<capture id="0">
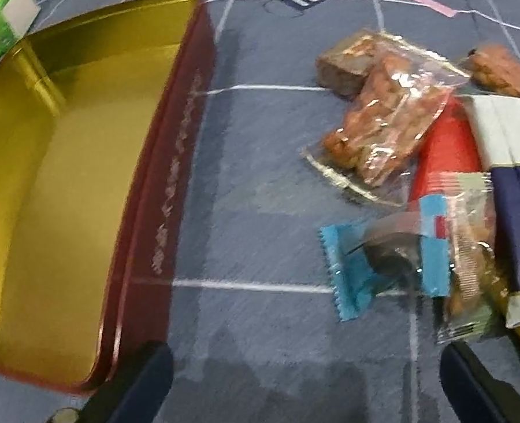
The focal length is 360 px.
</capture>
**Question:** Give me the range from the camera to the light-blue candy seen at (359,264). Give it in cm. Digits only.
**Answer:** 14.0

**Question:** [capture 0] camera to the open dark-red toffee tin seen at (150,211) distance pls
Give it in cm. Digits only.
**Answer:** 13.9

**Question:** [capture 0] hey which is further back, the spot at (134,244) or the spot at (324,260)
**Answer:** spot at (324,260)

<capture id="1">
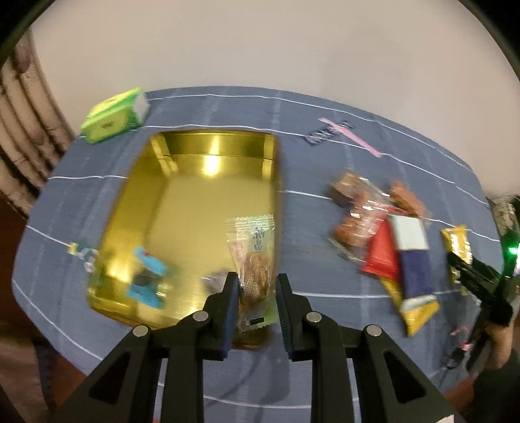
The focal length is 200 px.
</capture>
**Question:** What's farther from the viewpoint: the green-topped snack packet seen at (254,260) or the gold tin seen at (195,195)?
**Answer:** gold tin

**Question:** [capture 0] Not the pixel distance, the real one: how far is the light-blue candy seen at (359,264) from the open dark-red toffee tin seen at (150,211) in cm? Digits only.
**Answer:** 8.7

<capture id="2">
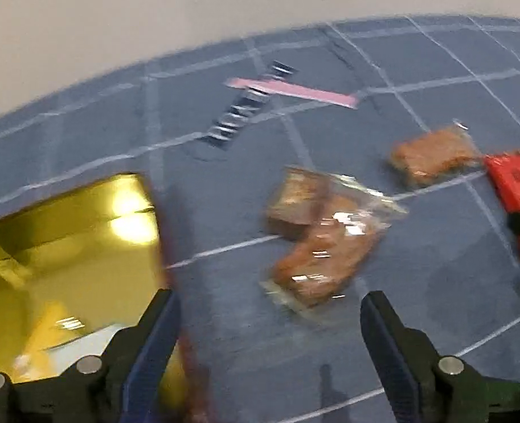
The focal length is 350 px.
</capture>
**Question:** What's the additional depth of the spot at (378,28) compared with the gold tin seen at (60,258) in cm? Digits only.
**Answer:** 15.7

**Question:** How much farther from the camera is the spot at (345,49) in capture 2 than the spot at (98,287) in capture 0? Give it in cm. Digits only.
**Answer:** 21.8

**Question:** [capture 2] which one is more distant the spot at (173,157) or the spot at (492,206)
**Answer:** spot at (173,157)

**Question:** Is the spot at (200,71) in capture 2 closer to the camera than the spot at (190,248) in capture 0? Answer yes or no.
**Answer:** No.

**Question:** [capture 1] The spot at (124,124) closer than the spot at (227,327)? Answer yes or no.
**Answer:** No.

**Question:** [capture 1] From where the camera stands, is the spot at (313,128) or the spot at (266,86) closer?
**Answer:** spot at (313,128)

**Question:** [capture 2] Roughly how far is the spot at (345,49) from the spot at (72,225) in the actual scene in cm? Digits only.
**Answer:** 35.3

